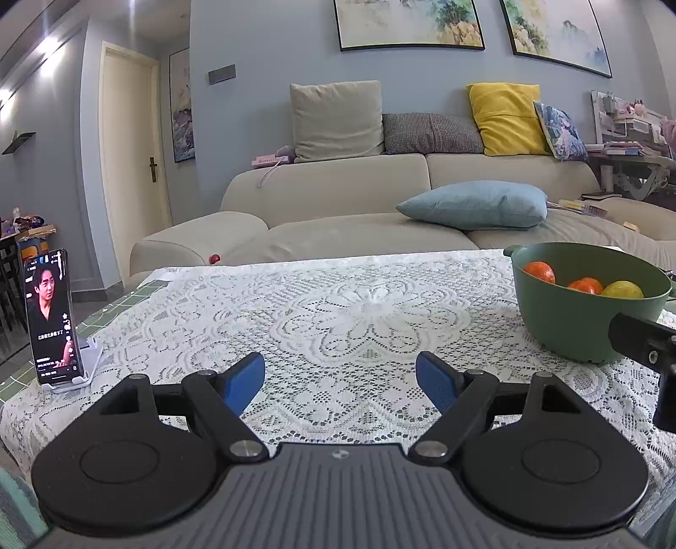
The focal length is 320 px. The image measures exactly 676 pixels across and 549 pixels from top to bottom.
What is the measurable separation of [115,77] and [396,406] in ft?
10.370

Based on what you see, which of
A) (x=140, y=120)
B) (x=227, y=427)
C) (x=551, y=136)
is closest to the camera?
(x=227, y=427)

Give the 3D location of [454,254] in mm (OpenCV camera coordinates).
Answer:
(240, -57, 631)

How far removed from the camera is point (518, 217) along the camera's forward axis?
0.746m

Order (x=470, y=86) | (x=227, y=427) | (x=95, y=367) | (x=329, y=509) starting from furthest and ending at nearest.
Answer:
(x=470, y=86) → (x=95, y=367) → (x=227, y=427) → (x=329, y=509)

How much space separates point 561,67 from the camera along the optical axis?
118.0cm

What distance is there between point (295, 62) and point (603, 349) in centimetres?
176.7

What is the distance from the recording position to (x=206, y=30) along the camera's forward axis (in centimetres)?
132.5

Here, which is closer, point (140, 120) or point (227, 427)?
point (227, 427)

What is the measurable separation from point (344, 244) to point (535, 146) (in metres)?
1.225

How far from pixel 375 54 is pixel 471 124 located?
2.037ft

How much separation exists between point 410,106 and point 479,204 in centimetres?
90.3

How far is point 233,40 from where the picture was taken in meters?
1.346

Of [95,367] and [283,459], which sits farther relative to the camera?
[95,367]

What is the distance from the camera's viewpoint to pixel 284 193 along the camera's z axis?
4.575 feet

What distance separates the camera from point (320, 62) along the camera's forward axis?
136.9 centimetres

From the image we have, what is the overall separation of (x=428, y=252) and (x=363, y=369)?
470 millimetres

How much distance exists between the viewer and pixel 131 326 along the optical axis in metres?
0.426

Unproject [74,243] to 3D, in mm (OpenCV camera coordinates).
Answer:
(-2060, -298, 1782)

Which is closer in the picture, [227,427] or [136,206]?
[227,427]

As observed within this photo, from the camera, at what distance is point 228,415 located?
0.236 feet

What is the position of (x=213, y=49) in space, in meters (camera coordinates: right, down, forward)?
(-0.742, -1.368, 1.372)

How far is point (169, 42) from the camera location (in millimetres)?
2161
